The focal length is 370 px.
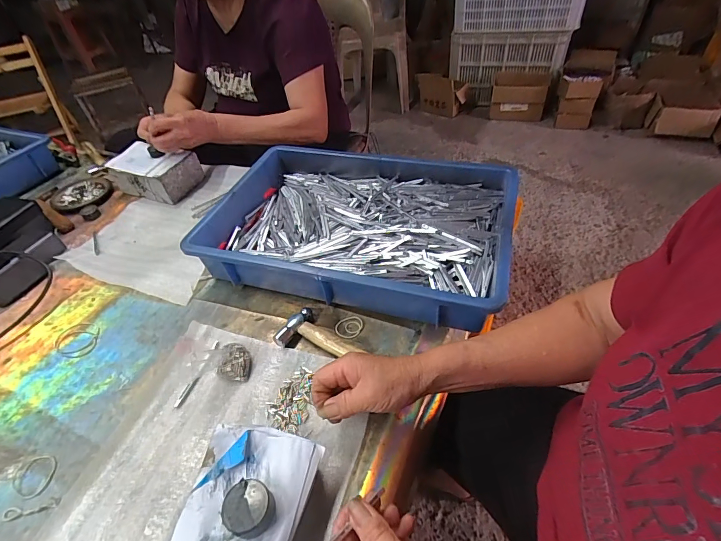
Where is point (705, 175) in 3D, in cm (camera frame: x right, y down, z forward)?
(118.5, -32.5, 128.1)

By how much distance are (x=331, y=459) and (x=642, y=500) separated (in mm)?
257

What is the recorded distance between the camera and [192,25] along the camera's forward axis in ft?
2.558

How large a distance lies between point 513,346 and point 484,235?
200mm

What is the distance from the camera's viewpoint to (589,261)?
1.148 meters

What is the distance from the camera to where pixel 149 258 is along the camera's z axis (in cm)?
59.9

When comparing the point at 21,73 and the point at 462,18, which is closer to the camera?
the point at 462,18

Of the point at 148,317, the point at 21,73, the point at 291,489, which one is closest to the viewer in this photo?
the point at 291,489

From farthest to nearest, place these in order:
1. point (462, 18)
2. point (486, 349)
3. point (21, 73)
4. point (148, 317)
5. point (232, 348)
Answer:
point (21, 73) > point (462, 18) > point (148, 317) > point (232, 348) > point (486, 349)

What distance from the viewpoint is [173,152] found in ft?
2.327

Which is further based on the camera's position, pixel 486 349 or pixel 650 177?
pixel 650 177

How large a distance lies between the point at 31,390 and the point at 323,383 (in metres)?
0.379

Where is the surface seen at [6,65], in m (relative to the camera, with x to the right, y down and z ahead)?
(-1.641, -0.952, 1.730)

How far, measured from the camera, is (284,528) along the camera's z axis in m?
0.303

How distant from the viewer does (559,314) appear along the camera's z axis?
0.357 meters

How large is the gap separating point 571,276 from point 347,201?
0.851 meters

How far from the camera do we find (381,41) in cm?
153.6

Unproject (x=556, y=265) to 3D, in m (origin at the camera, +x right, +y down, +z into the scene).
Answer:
(0.611, -0.015, 1.161)

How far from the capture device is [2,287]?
55.1 cm

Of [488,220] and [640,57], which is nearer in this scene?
[488,220]

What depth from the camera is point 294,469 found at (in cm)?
33.4

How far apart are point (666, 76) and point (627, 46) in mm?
201

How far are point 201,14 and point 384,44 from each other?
1.007 m
